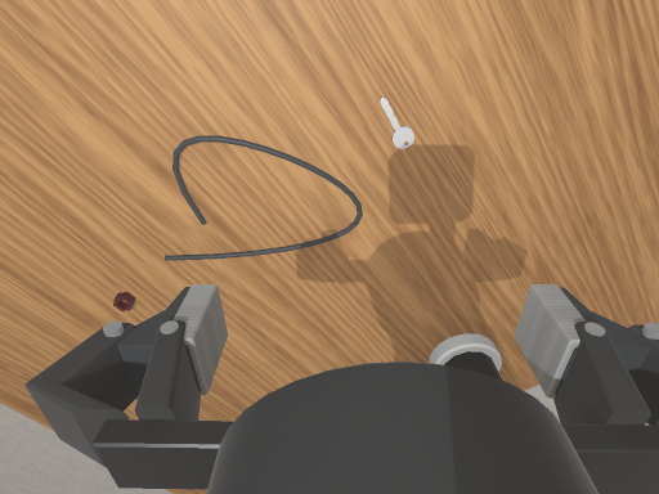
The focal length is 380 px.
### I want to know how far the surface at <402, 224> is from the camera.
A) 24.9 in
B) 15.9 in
B)

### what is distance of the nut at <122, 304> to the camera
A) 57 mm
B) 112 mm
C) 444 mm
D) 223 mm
C)

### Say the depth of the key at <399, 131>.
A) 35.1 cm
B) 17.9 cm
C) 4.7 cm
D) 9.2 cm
A)

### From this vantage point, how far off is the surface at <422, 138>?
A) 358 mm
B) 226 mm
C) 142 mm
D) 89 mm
A)

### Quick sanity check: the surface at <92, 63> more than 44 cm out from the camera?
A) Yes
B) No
B)

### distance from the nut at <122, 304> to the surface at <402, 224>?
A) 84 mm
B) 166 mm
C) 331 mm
C)

